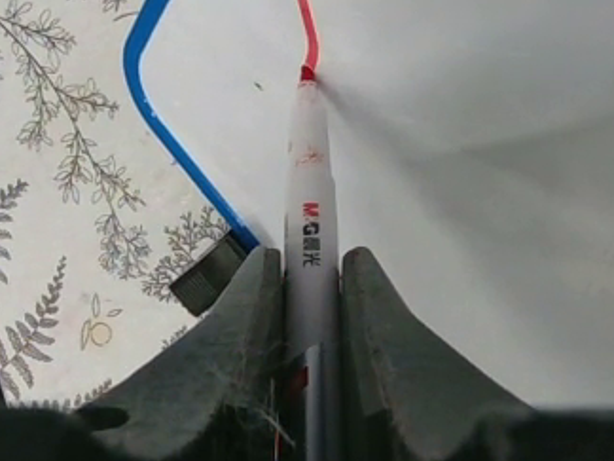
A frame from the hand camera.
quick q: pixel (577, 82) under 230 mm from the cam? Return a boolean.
true
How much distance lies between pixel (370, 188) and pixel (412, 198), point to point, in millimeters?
around 12 mm
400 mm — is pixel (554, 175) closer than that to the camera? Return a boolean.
true
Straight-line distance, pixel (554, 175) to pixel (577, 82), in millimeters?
around 21 mm
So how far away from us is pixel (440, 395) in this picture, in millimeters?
around 83 mm
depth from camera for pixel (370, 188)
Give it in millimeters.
around 195 mm
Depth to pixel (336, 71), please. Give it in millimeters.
around 180 mm
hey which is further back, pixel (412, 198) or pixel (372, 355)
pixel (412, 198)
